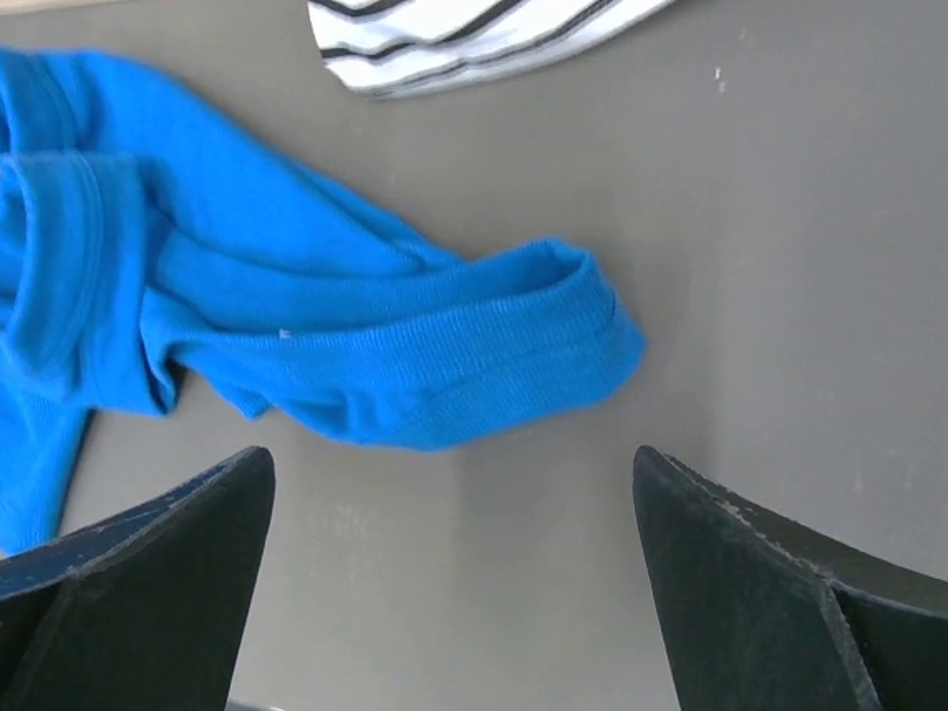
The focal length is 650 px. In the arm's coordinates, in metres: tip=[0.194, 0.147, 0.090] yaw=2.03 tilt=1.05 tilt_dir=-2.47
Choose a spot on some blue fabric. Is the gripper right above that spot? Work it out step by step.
Blue fabric: pixel (125, 241)
Going straight down, the gripper lands at: (533, 460)
Error right in the image ≈ -0.144 m
Error up in the image ≈ 0.079 m
Image right, in the arm's axes = (cos(yaw), sin(yaw)) = (cos(2.03), sin(2.03)) = (-0.443, 0.896)
Image up, in the arm's axes = (-sin(yaw), cos(yaw)) = (-0.896, -0.443)
Move = error right × image right + error up × image up = -0.144 × (-0.443, 0.896) + 0.079 × (-0.896, -0.443) = (-0.007, -0.164) m
Goal = tip + move = (0.194, 0.147) + (-0.007, -0.164) = (0.187, -0.017) m
Length of the move = √((-0.007)² + (-0.164)²) = 0.164 m
Lined up (within 0.02 m)? 0.164 ≥ 0.02, so no
